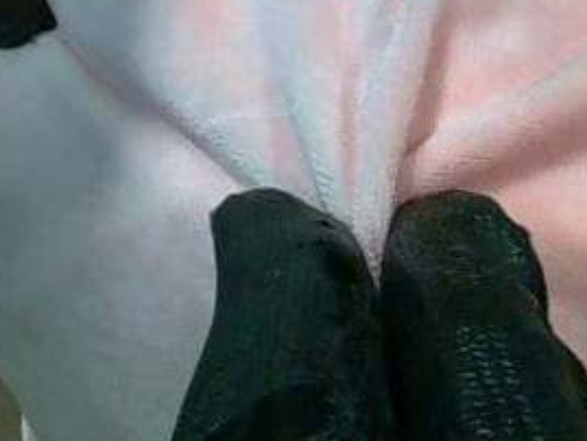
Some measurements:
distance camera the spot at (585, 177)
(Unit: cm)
~11.1 cm.
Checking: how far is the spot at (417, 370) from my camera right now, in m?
~0.069 m.
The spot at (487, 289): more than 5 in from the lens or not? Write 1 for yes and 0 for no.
0
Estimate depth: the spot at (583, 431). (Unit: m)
~0.061 m.
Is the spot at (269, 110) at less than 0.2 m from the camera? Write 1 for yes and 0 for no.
1
